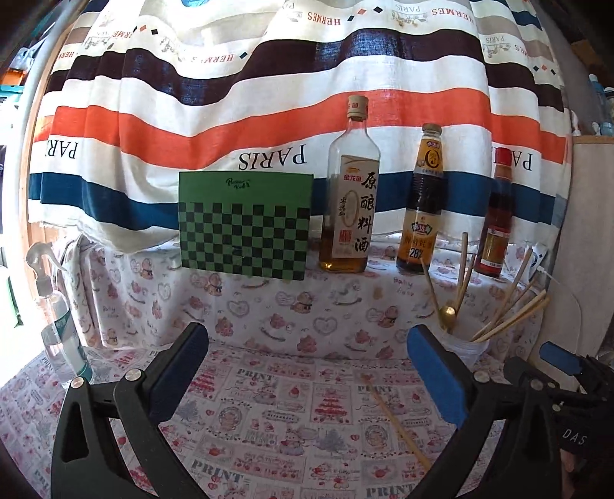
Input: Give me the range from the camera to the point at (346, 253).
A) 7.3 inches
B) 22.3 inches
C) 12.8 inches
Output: C
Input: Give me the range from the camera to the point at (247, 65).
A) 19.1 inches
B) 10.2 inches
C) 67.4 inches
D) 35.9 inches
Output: B
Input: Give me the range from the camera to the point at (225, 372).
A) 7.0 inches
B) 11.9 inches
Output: B
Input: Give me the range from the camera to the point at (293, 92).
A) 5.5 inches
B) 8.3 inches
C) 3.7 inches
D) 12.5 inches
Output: D
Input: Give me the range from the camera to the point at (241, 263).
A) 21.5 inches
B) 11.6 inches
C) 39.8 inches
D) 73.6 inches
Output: B
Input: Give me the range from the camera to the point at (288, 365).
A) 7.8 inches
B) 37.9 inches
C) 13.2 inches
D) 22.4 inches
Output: C
